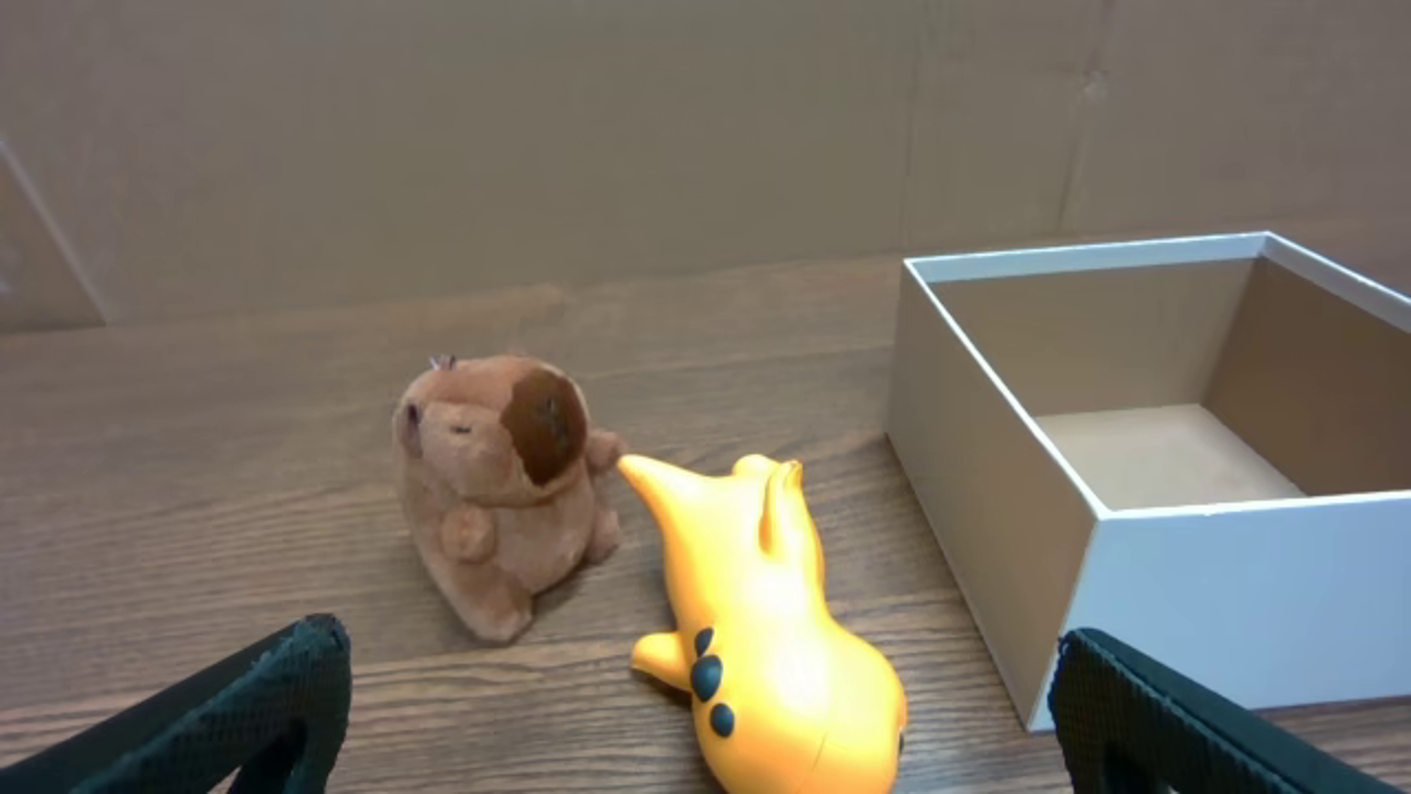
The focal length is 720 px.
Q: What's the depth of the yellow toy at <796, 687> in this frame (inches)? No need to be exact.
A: About 8 inches
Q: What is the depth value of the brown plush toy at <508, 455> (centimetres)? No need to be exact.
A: About 26 centimetres
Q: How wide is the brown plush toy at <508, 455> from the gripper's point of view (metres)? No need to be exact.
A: About 0.09 metres
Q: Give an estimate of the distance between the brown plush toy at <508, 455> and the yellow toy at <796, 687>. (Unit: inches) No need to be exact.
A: About 5 inches
